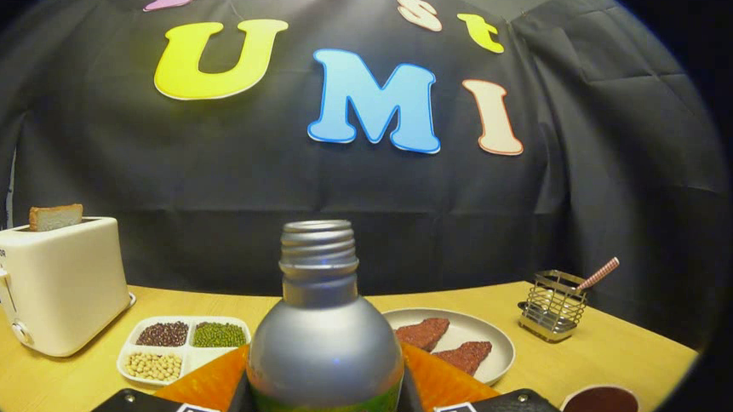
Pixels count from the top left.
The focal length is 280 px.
**Question:** Tell me the distance between the grey plate @ (x=482, y=336) and the bottle @ (x=325, y=361). Answer in millimeters. Just the number.
**Answer:** 326

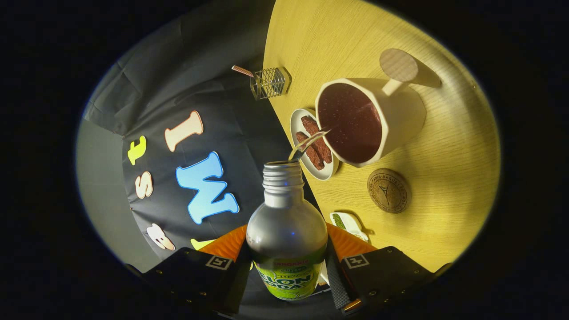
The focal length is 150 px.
**Question:** Tell me the distance between the coaster @ (x=388, y=190) and the bottle @ (x=286, y=231). Answer in millimeters. Just the number.
**Answer:** 210

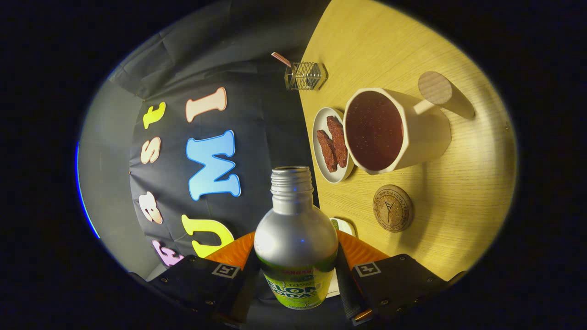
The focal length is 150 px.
**Question:** Tell me the distance between the coaster @ (x=392, y=208) and the bottle @ (x=296, y=229). Answer in millimeters. Just the number.
**Answer:** 203

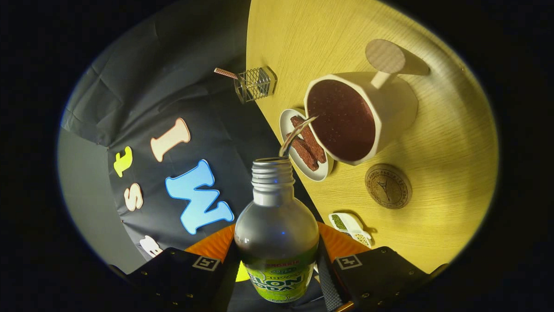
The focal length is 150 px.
**Question:** Tell me the distance between the spot at (x=359, y=225) and the bottle @ (x=276, y=230). Answer in millimeters. Just the number.
**Answer:** 316

